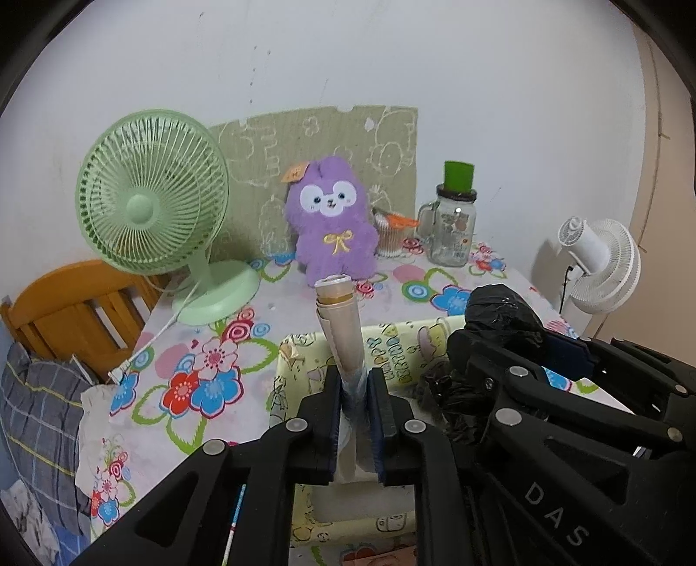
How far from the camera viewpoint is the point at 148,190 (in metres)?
0.211

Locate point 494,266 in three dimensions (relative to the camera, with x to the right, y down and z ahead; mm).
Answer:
(282, -75, 468)

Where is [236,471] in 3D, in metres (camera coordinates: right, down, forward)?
(-0.032, 0.046, 0.059)

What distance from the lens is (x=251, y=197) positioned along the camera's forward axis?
0.457 m

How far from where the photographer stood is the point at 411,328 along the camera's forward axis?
22.0cm

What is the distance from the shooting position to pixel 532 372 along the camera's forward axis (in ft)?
0.245

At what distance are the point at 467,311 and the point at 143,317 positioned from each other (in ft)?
2.392

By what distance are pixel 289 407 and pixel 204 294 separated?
31.9 centimetres

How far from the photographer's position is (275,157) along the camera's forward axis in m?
0.422

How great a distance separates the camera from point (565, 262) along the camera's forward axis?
72.9 centimetres

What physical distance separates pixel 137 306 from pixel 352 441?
68.1 cm

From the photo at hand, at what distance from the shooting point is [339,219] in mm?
403

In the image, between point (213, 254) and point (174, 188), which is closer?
point (174, 188)

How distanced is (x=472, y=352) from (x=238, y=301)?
38.5 centimetres

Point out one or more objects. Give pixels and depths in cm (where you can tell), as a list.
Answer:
- flowered tablecloth (187,375): 30.3 cm
- yellow storage box (392,353): 23.1 cm
- wooden chair (65,305)
- white fan (605,266)
- beige roll (342,325): 9.9 cm

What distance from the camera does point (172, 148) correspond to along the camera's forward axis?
0.205 m

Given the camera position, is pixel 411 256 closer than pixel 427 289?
No

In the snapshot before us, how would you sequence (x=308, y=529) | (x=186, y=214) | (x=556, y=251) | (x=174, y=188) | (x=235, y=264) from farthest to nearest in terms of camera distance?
(x=556, y=251), (x=235, y=264), (x=186, y=214), (x=174, y=188), (x=308, y=529)
